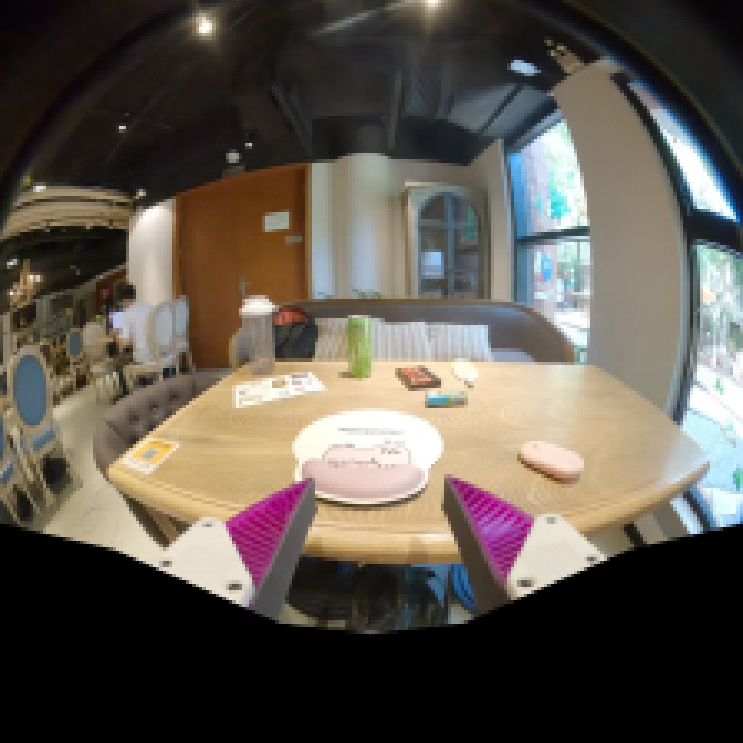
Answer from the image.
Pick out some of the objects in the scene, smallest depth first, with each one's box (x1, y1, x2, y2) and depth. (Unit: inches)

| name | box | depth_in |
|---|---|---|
| white plastic object | [507, 514, 607, 600] | 2.7 |
| white plastic object | [153, 517, 255, 607] | 2.8 |
| pink computer mouse | [521, 441, 584, 481] | 12.7 |
| pink mouse pad | [302, 458, 428, 504] | 13.1 |
| yellow card | [123, 438, 179, 474] | 15.3 |
| black and red box | [395, 365, 441, 391] | 26.2 |
| green bottle | [348, 315, 372, 378] | 27.3 |
| white plastic object | [451, 358, 478, 388] | 27.7 |
| clear plastic bottle | [239, 295, 275, 375] | 28.1 |
| white plastic object | [239, 295, 275, 322] | 28.2 |
| striped cushion | [428, 325, 491, 362] | 59.1 |
| striped cushion | [372, 318, 435, 362] | 60.5 |
| black backpack | [275, 308, 318, 358] | 64.5 |
| striped cushion | [315, 318, 348, 362] | 68.3 |
| blue upholstered chair | [123, 302, 179, 388] | 85.4 |
| blue upholstered chair | [172, 295, 196, 372] | 104.0 |

